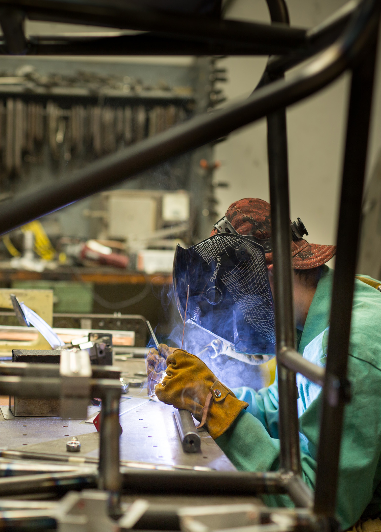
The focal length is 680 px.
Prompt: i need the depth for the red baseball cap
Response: 1.50 metres

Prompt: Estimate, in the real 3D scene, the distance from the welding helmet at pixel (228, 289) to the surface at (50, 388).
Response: 0.64 metres

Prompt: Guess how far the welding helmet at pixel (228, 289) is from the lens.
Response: 1.43 metres

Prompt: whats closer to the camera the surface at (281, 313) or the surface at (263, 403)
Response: the surface at (281, 313)

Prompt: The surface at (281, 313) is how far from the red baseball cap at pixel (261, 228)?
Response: 0.51 metres

